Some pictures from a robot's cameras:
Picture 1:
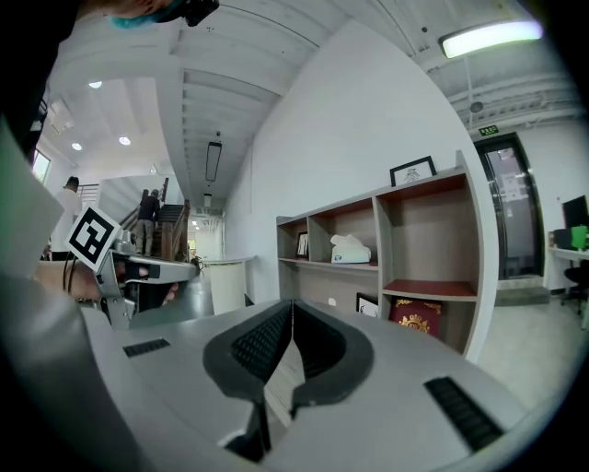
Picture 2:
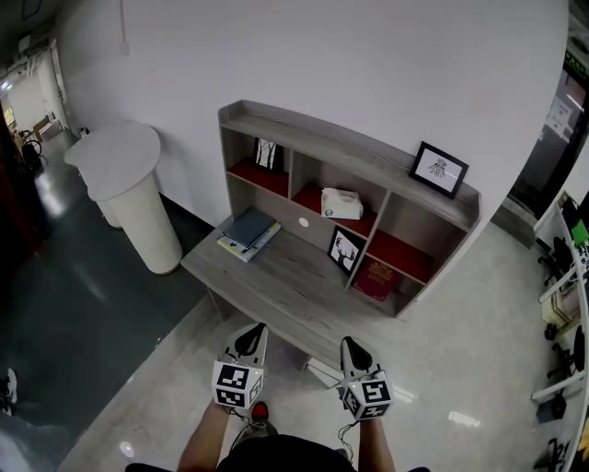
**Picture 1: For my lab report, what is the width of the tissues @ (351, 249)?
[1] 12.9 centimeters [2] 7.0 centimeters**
1

